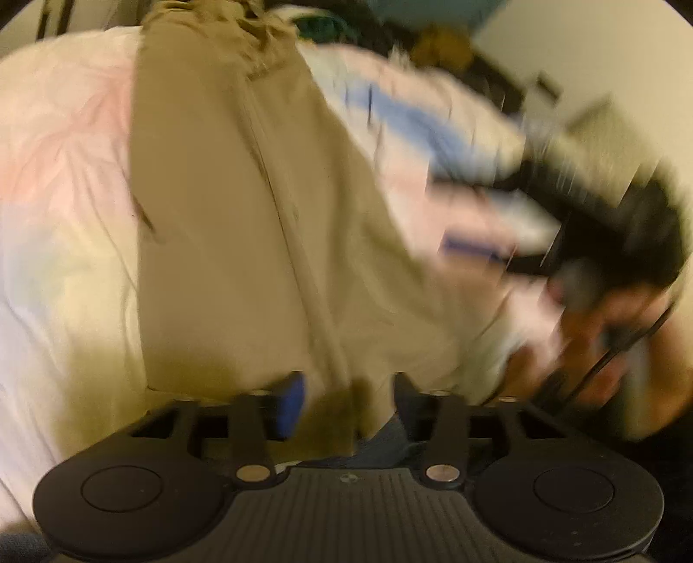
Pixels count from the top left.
### the depth at the spot at 217,287? Reply in plain English.
The depth is 0.187 metres.

### How far is the spot at 295,170 from where the picture was taken? Reply in plain English.
The spot at 295,170 sits about 0.260 metres away.

### camera to the spot at 302,475 distance pls
Reply in plain English.
0.061 metres from the camera.

### what's the real distance the spot at 302,475 to the spot at 359,46
Reply in plain English.
Close to 1.386 metres.

### Between the spot at 215,191 and the spot at 267,64, which is further from where the shot was taken? Reply in plain English.
I think the spot at 267,64.

### which is deeper the spot at 359,46 or the spot at 311,225
Reply in plain English.
The spot at 359,46 is further.

### The spot at 215,191 and the spot at 295,170: distance? Reply in plain English.
It comes to 0.075 metres.

### How long would a straight line from the spot at 311,225 to the spot at 267,64 be? Reply in plain English.
0.263 metres

